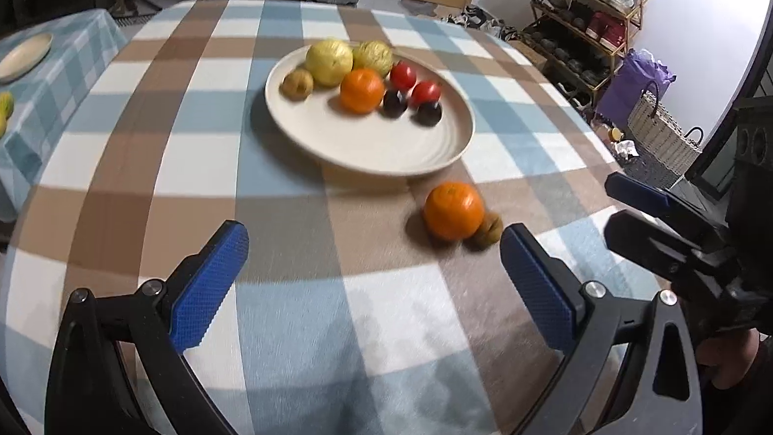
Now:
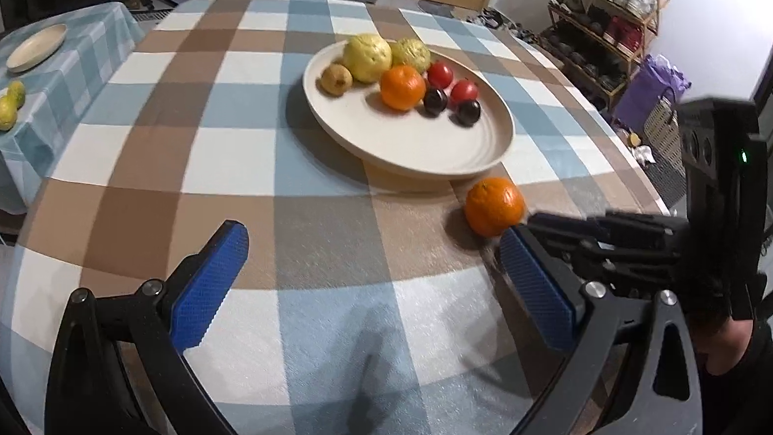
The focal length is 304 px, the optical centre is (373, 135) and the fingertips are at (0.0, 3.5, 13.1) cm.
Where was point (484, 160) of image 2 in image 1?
[442, 159]
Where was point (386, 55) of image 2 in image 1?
[347, 59]
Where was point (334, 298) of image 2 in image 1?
[288, 291]
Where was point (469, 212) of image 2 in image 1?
[427, 211]
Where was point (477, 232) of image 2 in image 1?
[434, 231]
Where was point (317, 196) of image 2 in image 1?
[275, 196]
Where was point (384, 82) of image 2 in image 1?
[344, 86]
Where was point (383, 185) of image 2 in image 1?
[340, 185]
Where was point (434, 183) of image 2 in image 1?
[390, 182]
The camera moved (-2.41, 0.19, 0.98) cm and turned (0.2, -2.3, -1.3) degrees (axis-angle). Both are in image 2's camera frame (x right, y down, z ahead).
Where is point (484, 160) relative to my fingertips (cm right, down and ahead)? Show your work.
Match in image 1: (442, 159)
Lens distortion: too large to triangulate
Depth ≈ 24.6 cm
Right of the camera ≈ 9.4 cm
Down from the camera ≈ 2.2 cm
Offset = (right, down, depth) - fingertips = (9.4, 2.2, 24.6) - (0.0, 3.5, 13.1) = (9.4, -1.3, 11.5) cm
Between the fingers? no
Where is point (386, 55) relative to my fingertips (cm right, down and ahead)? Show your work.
Match in image 1: (347, 59)
Lens distortion: small
Without the rotation = (347, 59) rotated by (-0.2, 2.3, 1.3) degrees = (361, 60)
Parallax in x = 361 - 386 = -25 px
Pixels from centre = 361 - 373 = -12 px
Depth = (focal length * move right - pixels from centre * move ahead) / parallax = (304 * (-2.41) - (-12) * 0.98) / (-25) = (-732.64 - (-11.76)) / (-25) = -720.88 / (-25) = 28.8 cm
Right of the camera = (x - centre x) * depth / focal length = (386 - 373) * 28.8 / 304 = 1.2 cm
Down from the camera = (y - centre y) * depth / focal length = (55 - 135) * 28.8 / 304 = -7.6 cm
Offset = (right, down, depth) - fingertips = (1.2, -7.6, 28.8) - (0.0, 3.5, 13.1) = (1.2, -11.1, 15.7) cm
Between the fingers? no
